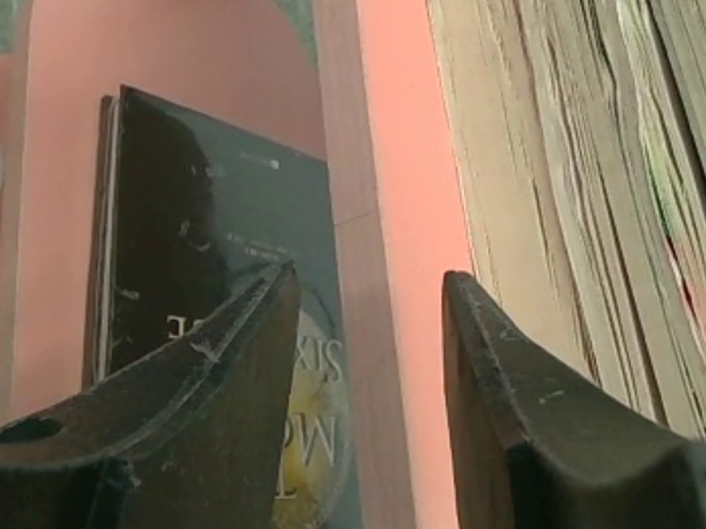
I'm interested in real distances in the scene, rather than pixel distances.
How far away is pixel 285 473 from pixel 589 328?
0.637 feet

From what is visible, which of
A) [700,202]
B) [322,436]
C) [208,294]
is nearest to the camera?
[700,202]

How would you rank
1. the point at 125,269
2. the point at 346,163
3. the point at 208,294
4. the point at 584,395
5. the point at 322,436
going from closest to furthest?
the point at 584,395 < the point at 346,163 < the point at 125,269 < the point at 208,294 < the point at 322,436

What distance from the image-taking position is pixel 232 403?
0.320 ft

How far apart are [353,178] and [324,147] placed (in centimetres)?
26.0

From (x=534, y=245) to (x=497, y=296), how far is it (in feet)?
0.055

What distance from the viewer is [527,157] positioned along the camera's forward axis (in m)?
0.208

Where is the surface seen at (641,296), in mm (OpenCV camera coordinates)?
(67, 7, 181)

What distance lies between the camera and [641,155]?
180 mm

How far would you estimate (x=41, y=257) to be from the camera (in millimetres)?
311

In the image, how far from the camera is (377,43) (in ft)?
0.674

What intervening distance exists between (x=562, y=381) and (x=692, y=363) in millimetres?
94

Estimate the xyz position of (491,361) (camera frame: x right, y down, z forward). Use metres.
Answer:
(0.017, 0.012, 0.097)

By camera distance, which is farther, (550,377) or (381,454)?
(381,454)

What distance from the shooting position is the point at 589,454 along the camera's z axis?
69 mm

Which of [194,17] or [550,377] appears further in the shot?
[194,17]

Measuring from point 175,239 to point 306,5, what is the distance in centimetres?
53.2

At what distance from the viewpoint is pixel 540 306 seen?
202mm

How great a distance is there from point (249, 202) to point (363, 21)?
0.180 meters

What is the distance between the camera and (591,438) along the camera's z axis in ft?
0.242

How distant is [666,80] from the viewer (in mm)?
180

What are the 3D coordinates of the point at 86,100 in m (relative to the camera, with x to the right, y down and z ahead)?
(-0.114, -0.070, 0.341)

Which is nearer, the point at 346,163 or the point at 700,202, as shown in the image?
the point at 700,202
